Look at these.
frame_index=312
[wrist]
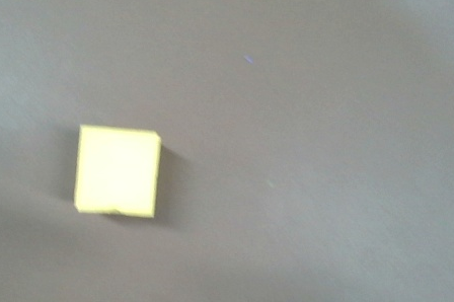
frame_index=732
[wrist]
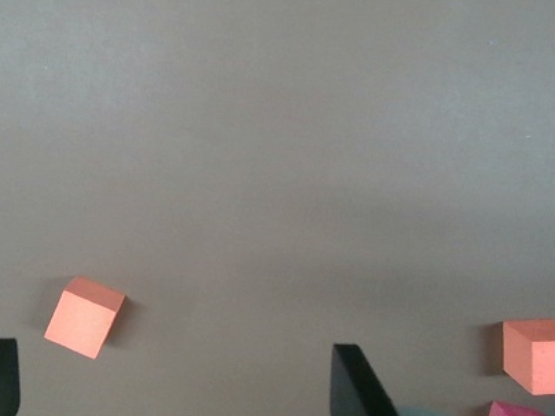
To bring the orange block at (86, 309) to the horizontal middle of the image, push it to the right.
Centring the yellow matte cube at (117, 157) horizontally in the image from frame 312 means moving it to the right.
